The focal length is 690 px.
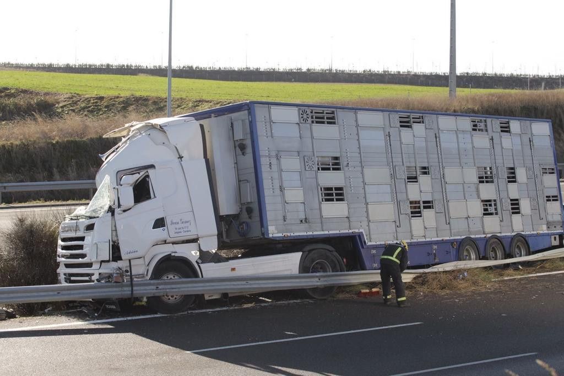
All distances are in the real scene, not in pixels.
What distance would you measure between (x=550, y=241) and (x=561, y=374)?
1167 centimetres

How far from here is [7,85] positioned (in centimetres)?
4988

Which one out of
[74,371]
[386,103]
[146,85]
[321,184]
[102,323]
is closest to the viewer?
[74,371]

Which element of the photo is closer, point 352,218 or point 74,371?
point 74,371

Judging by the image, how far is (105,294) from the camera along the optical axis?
448 inches

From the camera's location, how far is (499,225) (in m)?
17.5

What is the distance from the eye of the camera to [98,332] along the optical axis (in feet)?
34.6

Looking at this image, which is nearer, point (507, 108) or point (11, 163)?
point (11, 163)

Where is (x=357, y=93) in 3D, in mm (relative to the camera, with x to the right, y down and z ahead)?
(6047, -7598, 55562)

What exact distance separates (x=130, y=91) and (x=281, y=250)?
1558 inches

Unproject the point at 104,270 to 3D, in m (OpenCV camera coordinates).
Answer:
(-3.06, 1.42, 11.91)

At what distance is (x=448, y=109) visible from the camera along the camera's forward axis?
41.7 m

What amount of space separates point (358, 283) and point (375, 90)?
4781 cm

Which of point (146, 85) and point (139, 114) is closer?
point (139, 114)

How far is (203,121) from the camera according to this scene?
45.1ft

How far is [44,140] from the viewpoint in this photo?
3234 cm

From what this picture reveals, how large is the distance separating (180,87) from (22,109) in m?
14.7

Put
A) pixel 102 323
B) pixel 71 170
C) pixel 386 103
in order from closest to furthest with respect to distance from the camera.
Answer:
pixel 102 323, pixel 71 170, pixel 386 103

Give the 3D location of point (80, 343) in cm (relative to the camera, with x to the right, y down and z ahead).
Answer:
(-286, 219, 977)

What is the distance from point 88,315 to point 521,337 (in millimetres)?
7094

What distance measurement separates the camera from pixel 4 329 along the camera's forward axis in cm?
1076

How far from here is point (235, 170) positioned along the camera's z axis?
1358 cm

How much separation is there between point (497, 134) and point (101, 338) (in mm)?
12021
